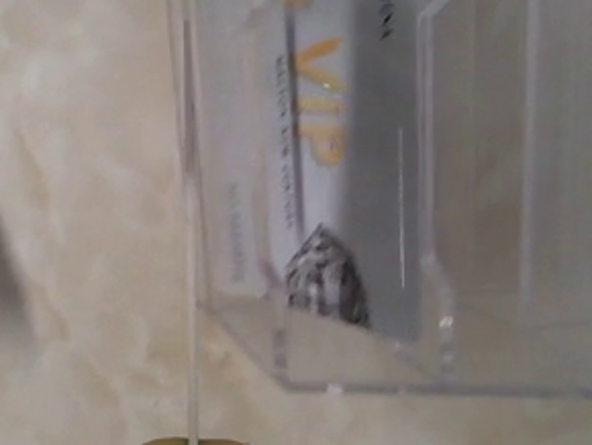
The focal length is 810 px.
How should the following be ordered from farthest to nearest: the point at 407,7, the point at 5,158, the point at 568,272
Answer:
the point at 568,272 > the point at 5,158 > the point at 407,7

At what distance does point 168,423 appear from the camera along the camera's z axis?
0.731ft

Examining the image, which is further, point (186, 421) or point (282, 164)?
point (186, 421)

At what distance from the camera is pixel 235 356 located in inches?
8.60

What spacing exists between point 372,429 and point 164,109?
106mm

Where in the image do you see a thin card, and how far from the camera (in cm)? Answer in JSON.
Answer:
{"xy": [192, 356], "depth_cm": 21.7}

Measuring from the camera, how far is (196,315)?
0.213m

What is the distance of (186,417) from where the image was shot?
22.2 centimetres

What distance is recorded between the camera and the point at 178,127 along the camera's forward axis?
19.6 cm

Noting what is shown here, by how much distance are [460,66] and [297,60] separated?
0.044 meters

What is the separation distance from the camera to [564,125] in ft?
0.679

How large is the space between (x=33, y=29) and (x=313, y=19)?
67 millimetres

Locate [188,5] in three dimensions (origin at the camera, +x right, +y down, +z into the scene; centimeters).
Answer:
(-2.5, -5.2, 18.7)

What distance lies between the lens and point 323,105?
18.1 centimetres

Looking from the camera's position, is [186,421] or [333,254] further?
[186,421]

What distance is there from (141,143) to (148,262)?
0.032m

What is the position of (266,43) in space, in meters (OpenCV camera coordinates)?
(-0.007, -0.042, 0.188)

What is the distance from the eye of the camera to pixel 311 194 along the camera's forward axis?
195 millimetres
